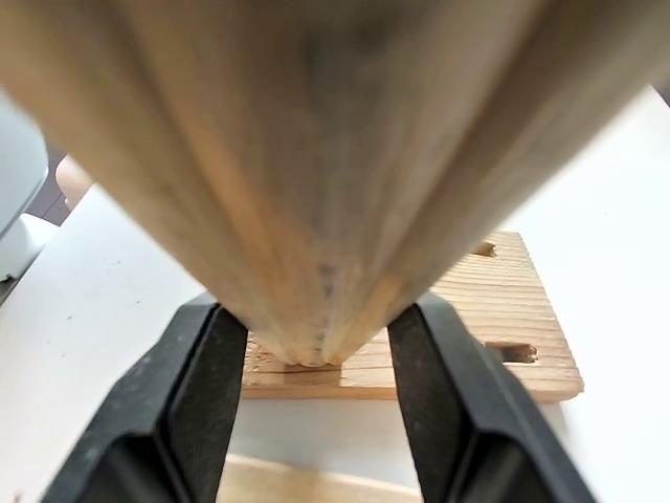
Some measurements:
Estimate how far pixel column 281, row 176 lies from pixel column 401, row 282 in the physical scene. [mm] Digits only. 33
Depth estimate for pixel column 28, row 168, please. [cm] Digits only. 18.2
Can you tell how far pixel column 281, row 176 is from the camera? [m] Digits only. 0.044
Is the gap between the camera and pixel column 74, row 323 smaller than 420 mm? yes
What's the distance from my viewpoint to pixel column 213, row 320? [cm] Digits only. 7.0
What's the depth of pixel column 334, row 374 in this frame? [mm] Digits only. 137
